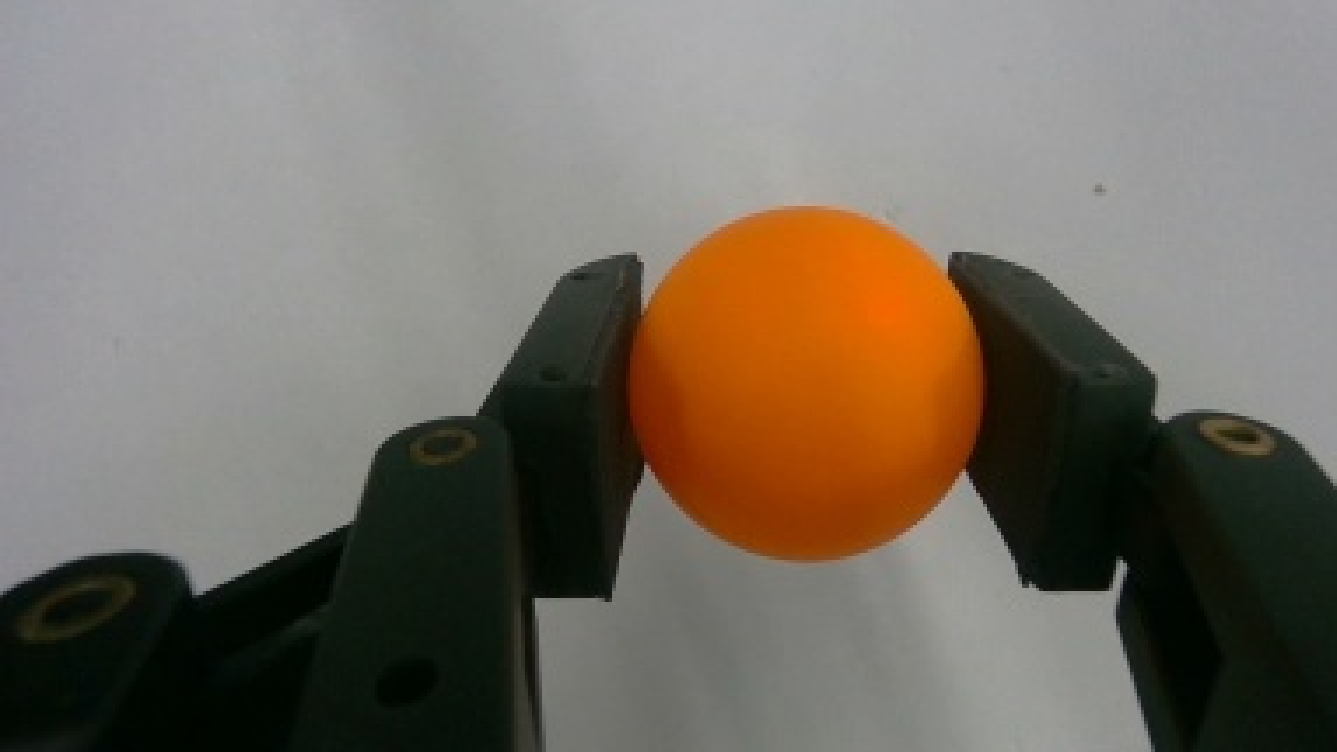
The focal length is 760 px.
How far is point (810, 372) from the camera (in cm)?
8.4
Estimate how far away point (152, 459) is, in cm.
17.6
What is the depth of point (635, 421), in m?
0.094
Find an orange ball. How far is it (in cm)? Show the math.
Position in the image: (806, 369)
Edges: (631, 382), (981, 382)
Apparent size = 981 - 631 = 350 px
True size: about 4.2 cm
Depth = focal length * true size / apparent size = 760 * 4.2 / 350 = 9.1 cm
